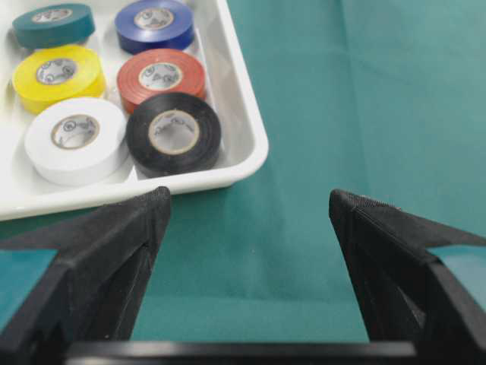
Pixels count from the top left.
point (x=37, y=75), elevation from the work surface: 2.0 cm
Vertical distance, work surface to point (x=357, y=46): 0.0 cm
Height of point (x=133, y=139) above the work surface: 2.9 cm
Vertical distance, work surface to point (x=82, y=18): 3.6 cm
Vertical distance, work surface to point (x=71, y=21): 3.8 cm
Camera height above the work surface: 28.4 cm
